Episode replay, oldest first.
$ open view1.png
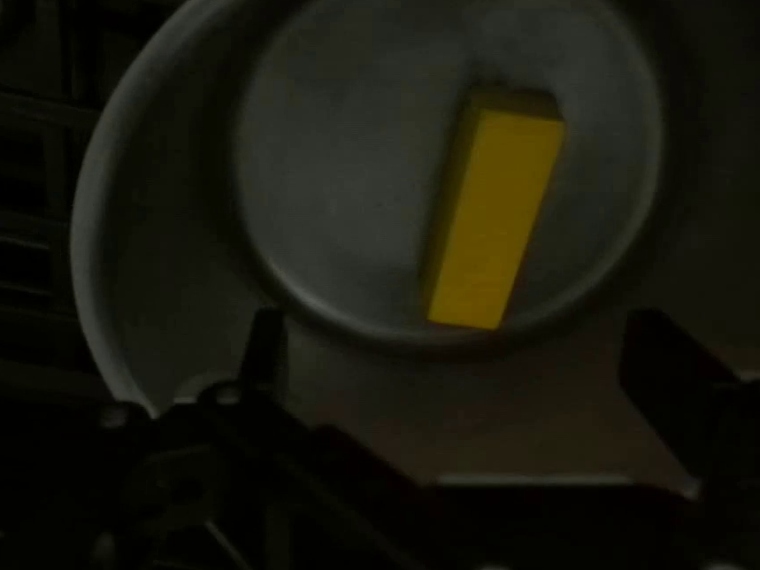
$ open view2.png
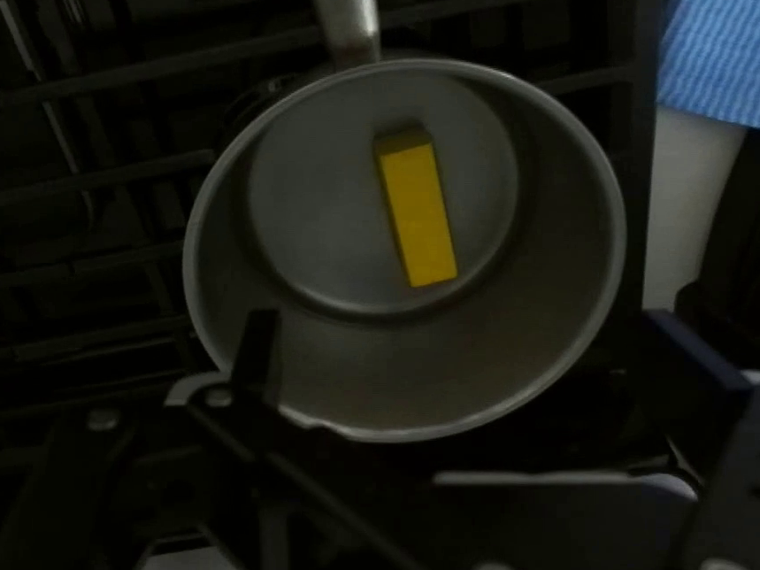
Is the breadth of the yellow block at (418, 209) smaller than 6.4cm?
yes
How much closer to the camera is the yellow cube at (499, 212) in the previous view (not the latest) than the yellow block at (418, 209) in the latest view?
12.7cm
